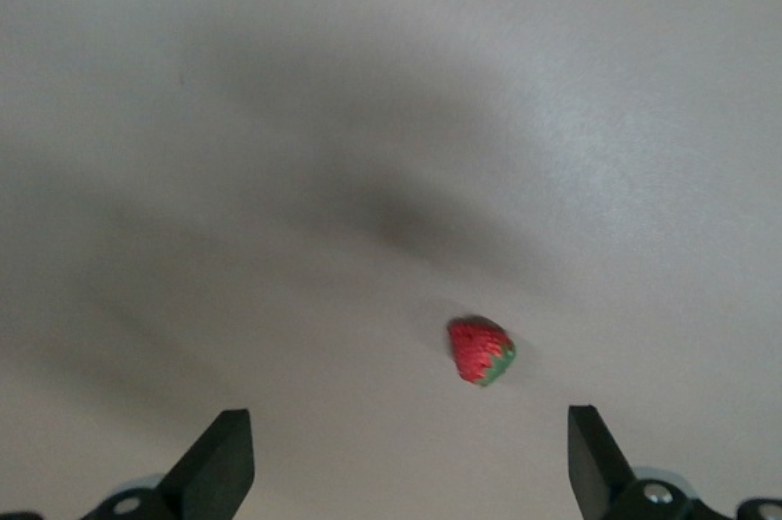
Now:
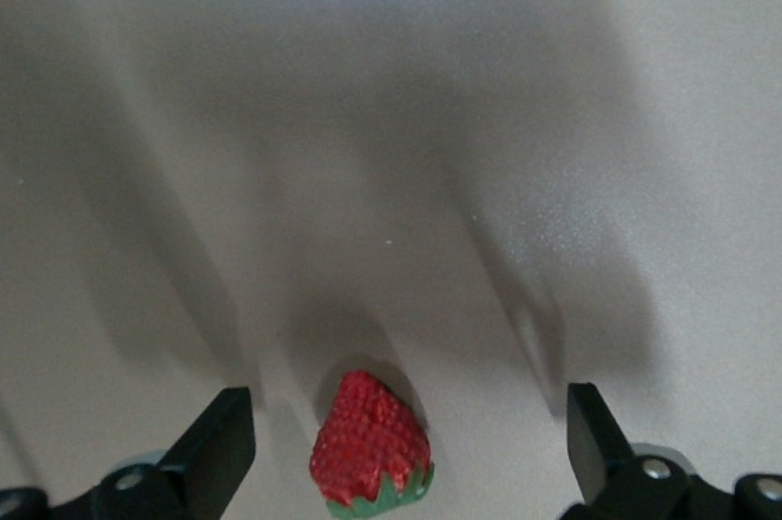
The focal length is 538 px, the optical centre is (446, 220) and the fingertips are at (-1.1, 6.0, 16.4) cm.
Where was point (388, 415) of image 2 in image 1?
[478, 332]
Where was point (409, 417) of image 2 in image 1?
[488, 328]
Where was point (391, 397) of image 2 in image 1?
[474, 326]
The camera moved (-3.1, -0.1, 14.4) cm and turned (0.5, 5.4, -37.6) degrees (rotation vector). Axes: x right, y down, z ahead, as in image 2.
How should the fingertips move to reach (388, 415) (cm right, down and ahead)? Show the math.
Match in image 1: (478, 332)
Lens distortion: small
With the camera's turn undone = (478, 332) rotated by (-0.5, -5.4, 37.6) degrees = (354, 317)
Parallax in y = 317 − 415 = -98 px
Pixels from centre = 317 − 220 = 97 px
Depth = (focal length × move down − pixels from centre × move ahead) / parallax = (538 × (-0.1) − 97 × 14.4) / (-98) = (-53.8 − 1396.8) / (-98) = -1450.6 / (-98) = 14.8 cm
Right of the camera = (x − centre x) × depth / focal length = (388 − 446) × 14.8 / 538 = -1.6 cm
Down from the camera = (y − centre y) × depth / focal length = (415 − 220) × 14.8 / 538 = 5.4 cm
Offset = (right, down, depth) − fingertips = (-1.6, 5.4, 14.8) − (-1.1, 6.0, 16.4) = (-0.5, -0.6, -1.6) cm
Between the fingers? yes
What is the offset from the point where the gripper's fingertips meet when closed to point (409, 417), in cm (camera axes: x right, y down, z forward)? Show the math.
Match in image 1: (488, 328)
Lens distortion: small
With the camera's turn undone = (488, 328) rotated by (-0.5, -5.4, 37.6) degrees = (364, 320)
Parallax in y = 320 − 417 = -97 px
Pixels from centre = 320 − 220 = 100 px
Depth = (focal length × move down − pixels from centre × move ahead) / parallax = (538 × (-0.1) − 100 × 14.4) / (-97) = (-53.8 − 1440) / (-97) = -1493.8 / (-97) = 15.4 cm
Right of the camera = (x − centre x) × depth / focal length = (409 − 446) × 15.4 / 538 = -1.1 cm
Down from the camera = (y − centre y) × depth / focal length = (417 − 220) × 15.4 / 538 = 5.6 cm
Offset = (right, down, depth) − fingertips = (-1.1, 5.6, 15.4) − (-1.1, 6.0, 16.4) = (0.0, -0.4, -1.0) cm
Between the fingers? yes
